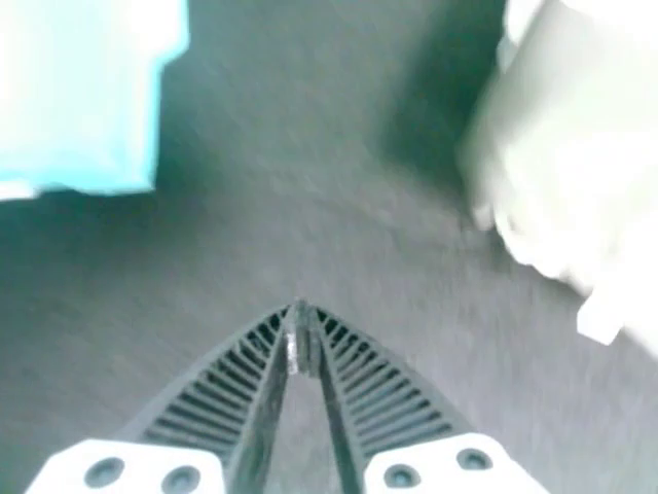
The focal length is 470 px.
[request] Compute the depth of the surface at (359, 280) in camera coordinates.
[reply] 8.4in.
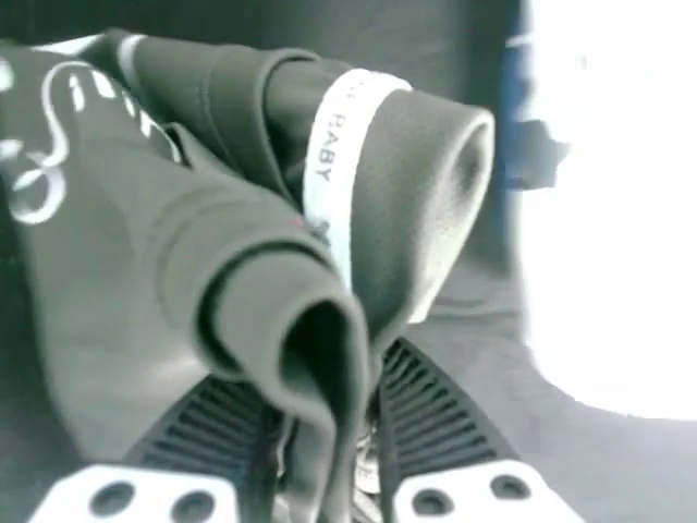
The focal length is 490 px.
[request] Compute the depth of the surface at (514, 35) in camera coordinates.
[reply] 6.9in.
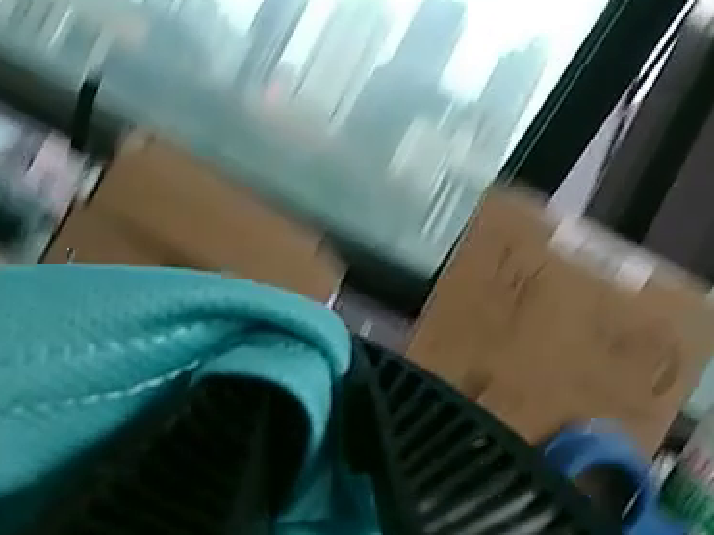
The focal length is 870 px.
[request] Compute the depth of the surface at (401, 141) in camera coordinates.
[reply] 26.9in.
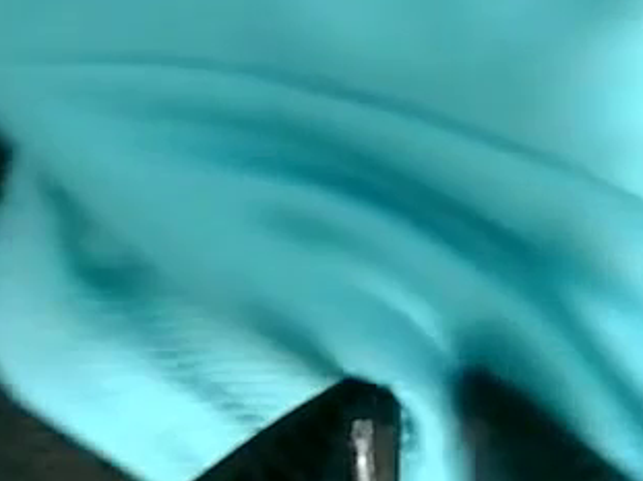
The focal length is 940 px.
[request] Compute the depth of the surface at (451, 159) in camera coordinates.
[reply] 5.1in.
